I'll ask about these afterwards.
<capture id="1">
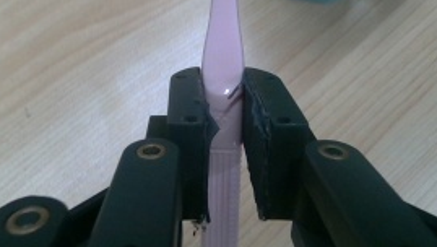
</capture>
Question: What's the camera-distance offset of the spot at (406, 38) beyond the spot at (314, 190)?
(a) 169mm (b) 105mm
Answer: (a) 169mm

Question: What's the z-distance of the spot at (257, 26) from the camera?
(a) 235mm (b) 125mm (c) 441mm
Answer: (a) 235mm

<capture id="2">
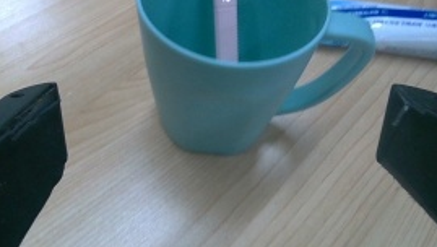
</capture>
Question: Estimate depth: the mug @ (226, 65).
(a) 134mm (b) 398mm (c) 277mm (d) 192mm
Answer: (a) 134mm

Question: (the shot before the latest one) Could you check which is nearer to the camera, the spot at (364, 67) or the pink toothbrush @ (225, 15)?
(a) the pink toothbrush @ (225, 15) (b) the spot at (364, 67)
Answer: (a) the pink toothbrush @ (225, 15)

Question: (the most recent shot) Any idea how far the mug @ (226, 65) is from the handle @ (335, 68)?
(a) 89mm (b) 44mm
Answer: (a) 89mm

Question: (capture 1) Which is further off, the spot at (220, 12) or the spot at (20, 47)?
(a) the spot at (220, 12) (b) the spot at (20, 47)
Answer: (b) the spot at (20, 47)

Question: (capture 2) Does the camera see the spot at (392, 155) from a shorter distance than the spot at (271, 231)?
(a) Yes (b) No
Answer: (a) Yes

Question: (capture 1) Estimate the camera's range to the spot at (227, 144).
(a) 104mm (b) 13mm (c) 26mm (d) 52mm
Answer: (a) 104mm

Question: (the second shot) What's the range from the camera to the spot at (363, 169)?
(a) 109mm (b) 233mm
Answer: (b) 233mm

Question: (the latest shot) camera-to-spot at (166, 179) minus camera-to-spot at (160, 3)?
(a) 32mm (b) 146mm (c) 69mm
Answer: (a) 32mm

